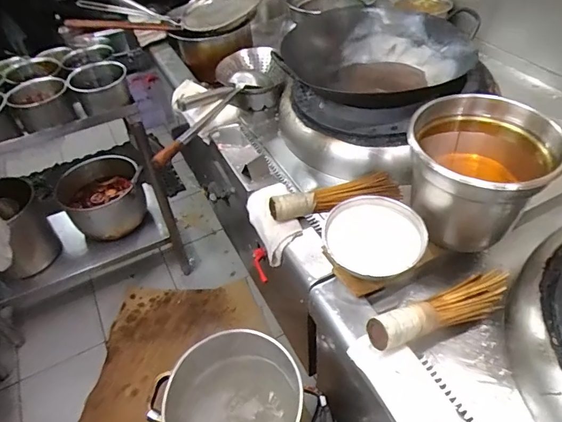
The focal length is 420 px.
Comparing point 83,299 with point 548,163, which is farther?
point 83,299

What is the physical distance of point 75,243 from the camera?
1.648 m

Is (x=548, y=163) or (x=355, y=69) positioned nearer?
(x=548, y=163)

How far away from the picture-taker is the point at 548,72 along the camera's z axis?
1.233 meters

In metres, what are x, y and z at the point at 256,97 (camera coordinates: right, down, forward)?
(-0.069, -0.320, 1.185)

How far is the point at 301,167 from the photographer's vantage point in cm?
101.0

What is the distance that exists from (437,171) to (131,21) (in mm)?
1089

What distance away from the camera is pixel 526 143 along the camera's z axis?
70.9 centimetres

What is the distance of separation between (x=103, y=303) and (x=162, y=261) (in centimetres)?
28.5

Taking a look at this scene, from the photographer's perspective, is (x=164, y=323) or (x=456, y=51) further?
(x=164, y=323)

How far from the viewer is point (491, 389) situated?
647mm

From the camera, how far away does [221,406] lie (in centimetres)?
83.9

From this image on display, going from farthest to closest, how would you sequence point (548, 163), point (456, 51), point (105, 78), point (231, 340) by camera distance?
point (105, 78) > point (456, 51) > point (231, 340) > point (548, 163)

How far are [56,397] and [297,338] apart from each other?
2.807 ft

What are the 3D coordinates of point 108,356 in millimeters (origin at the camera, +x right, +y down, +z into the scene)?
(-622, 525, 1514)

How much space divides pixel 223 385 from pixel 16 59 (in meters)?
1.008

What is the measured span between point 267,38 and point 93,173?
32.26 inches

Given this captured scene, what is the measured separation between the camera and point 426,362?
677 millimetres

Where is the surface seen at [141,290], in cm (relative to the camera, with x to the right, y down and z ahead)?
(-55.1, 31.3, 166.0)

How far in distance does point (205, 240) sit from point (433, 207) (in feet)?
4.295

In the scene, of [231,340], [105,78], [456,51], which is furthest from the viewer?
[105,78]

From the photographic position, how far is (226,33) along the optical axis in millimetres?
1218

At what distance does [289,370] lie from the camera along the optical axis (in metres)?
0.840
